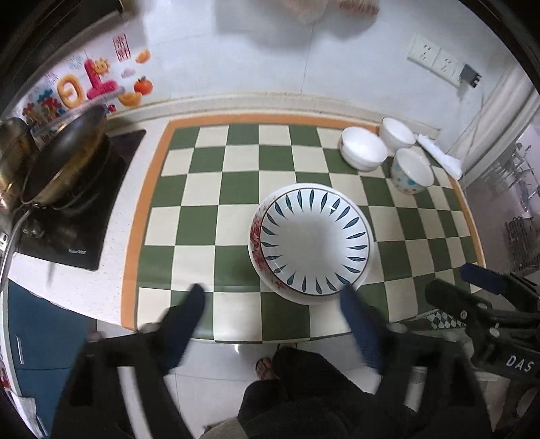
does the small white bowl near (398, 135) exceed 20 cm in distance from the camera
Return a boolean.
true
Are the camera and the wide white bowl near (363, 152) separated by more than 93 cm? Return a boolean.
false
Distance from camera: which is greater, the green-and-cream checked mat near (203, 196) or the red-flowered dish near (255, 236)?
The green-and-cream checked mat is the more distant one.
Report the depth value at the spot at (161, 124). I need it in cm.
Looks like 47.1 cm.
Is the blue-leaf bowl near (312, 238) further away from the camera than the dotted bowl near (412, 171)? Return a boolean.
false
